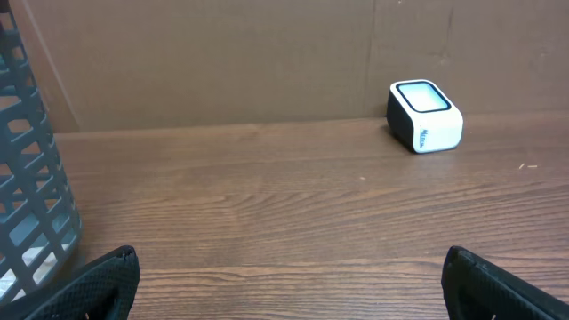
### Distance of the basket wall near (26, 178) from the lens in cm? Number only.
22.8

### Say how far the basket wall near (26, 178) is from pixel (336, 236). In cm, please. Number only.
29.3

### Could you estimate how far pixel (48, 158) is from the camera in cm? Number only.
25.2

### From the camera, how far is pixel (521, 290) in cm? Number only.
6.5

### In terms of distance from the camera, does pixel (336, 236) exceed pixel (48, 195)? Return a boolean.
true

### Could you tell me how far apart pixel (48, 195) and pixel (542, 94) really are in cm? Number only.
84.4

